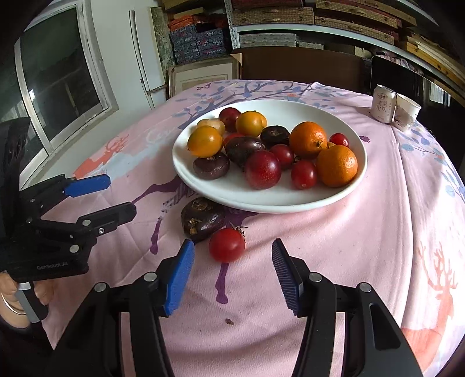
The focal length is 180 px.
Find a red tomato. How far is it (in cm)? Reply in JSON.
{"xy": [227, 244], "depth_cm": 13.8}
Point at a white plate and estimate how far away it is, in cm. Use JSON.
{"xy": [291, 116], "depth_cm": 28.3}
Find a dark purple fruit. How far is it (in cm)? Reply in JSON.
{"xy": [203, 218], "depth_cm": 15.8}
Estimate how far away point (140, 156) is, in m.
0.292
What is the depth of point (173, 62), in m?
1.222
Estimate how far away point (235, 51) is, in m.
0.955
